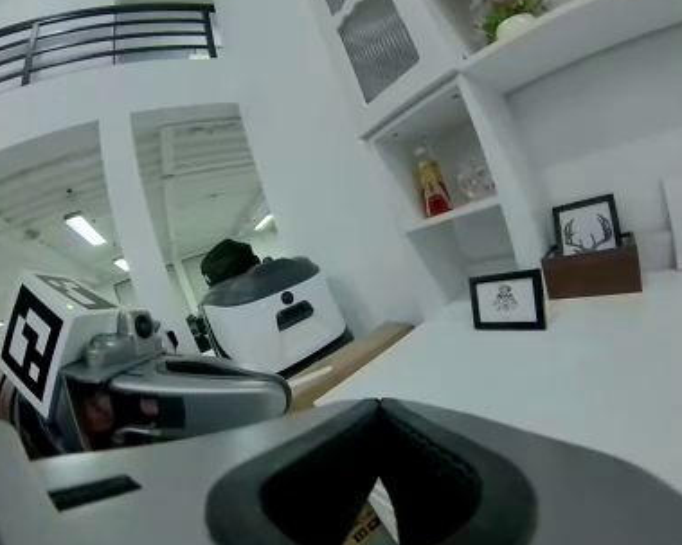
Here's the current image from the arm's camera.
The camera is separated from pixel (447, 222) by 76.2 centimetres.
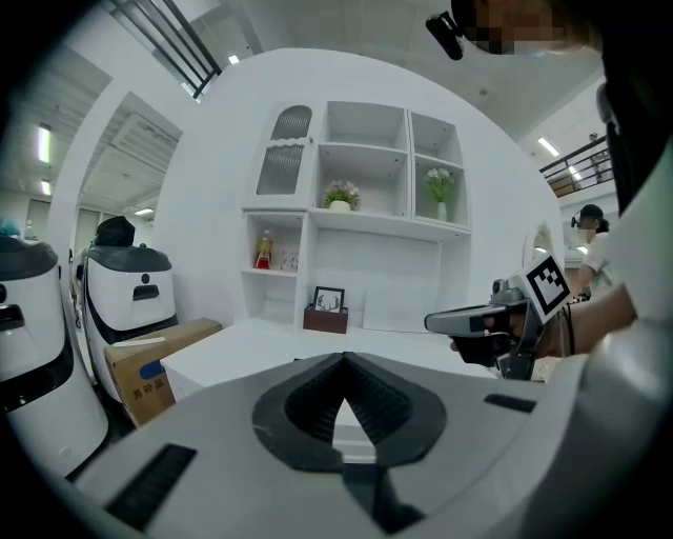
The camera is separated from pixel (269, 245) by 71.8 centimetres.
